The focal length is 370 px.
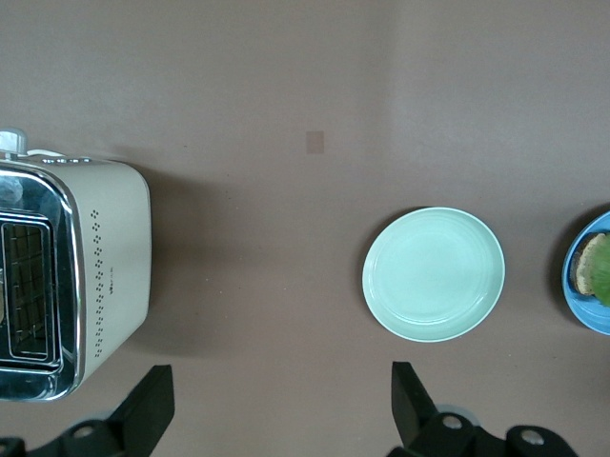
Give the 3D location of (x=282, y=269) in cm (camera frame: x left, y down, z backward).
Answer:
(3.7, 5.4, -54.0)

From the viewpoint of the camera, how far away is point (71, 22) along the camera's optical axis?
1.546 feet

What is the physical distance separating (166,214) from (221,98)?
17.9 centimetres

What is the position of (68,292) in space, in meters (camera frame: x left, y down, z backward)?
(0.234, 0.059, -0.357)

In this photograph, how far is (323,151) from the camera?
504 mm

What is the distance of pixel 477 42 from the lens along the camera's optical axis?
1.552ft

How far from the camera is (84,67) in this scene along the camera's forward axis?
482mm

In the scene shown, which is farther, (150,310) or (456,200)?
(150,310)

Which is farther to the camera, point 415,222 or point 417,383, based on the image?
point 415,222

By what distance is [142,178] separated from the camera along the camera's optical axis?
490 mm

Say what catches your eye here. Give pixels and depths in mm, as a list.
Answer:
- pale mint-green plate [434,273]: 532 mm
- toaster [67,268]: 351 mm

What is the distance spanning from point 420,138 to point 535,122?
0.508 ft

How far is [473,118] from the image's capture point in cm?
49.3

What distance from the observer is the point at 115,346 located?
0.455m

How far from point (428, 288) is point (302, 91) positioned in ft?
1.076

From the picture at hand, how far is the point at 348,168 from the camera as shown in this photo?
1.666ft

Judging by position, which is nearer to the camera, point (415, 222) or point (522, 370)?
point (415, 222)

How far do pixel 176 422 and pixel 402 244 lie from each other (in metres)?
0.460
